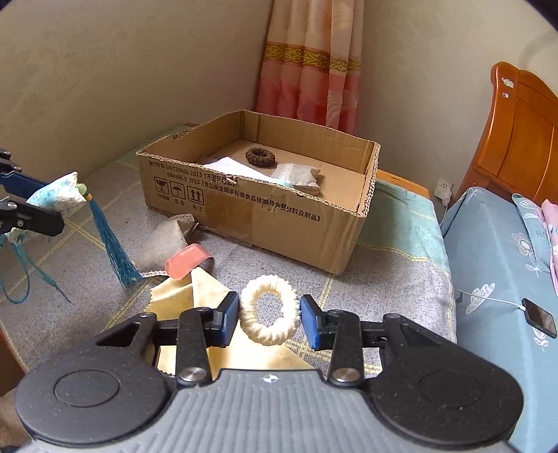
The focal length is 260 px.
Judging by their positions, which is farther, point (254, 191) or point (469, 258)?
point (469, 258)

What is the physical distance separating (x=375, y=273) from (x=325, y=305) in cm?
7.1

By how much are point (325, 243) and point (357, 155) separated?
9.48 inches

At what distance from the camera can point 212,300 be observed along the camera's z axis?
0.670ft

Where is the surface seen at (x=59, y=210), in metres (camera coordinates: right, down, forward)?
(-0.145, -0.020, 0.134)

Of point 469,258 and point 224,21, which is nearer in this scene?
point 224,21

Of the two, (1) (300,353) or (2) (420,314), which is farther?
(2) (420,314)

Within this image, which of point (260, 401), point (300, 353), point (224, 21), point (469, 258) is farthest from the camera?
point (469, 258)

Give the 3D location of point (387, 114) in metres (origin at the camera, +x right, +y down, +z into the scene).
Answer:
(0.533, -0.569, 1.002)

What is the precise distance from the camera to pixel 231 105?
2.339 feet

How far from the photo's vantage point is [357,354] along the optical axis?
2.57 inches

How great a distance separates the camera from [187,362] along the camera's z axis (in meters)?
0.062

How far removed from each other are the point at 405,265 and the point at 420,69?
1068mm

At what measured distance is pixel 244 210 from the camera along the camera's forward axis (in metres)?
0.240

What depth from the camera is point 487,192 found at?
77.7 cm

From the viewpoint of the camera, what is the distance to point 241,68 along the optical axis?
2.179 feet

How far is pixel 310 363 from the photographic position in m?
0.183

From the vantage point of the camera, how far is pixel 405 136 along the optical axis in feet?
3.368

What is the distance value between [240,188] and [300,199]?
55 mm

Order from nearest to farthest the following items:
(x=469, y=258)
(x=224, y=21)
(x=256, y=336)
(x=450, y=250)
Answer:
(x=256, y=336) < (x=224, y=21) < (x=469, y=258) < (x=450, y=250)

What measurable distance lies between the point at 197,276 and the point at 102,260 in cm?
11.8

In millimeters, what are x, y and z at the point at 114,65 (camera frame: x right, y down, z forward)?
(-268, -297, 308)

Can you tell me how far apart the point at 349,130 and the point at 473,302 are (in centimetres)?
75.2
